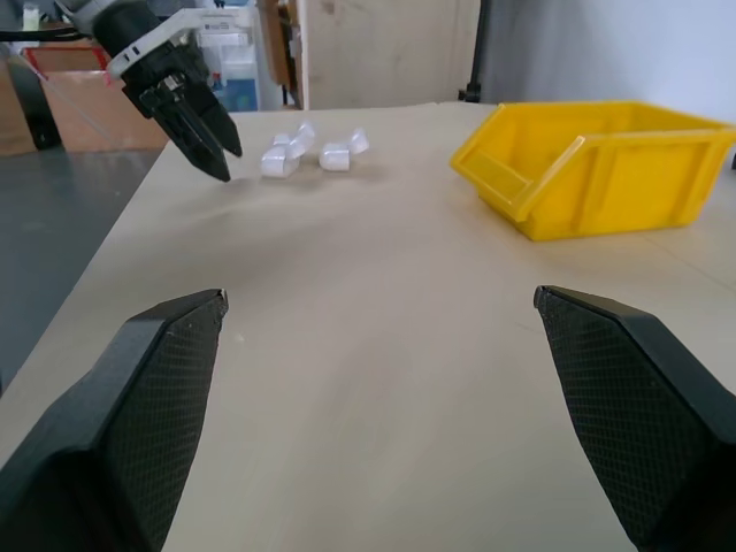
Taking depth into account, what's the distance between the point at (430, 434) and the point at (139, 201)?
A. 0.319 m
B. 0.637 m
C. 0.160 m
A. 0.319 m
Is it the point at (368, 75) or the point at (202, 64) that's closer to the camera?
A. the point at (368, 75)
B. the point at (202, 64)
B. the point at (202, 64)
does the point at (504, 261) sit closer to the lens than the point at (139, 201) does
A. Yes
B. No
A. Yes
